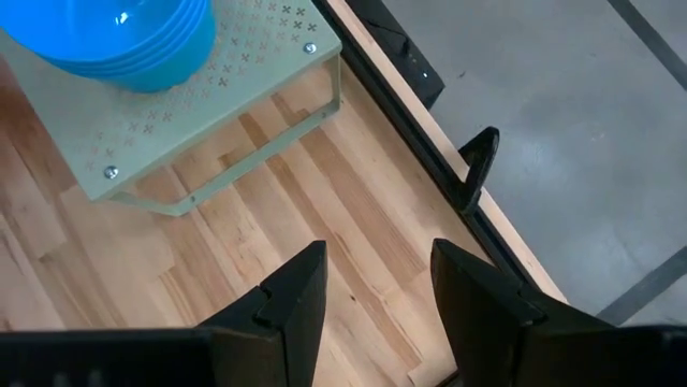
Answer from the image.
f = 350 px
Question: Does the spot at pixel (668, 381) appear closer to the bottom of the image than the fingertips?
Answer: yes

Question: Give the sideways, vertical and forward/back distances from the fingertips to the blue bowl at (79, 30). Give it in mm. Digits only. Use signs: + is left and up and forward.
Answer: (+192, +77, +158)

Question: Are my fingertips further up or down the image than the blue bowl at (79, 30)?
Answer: down

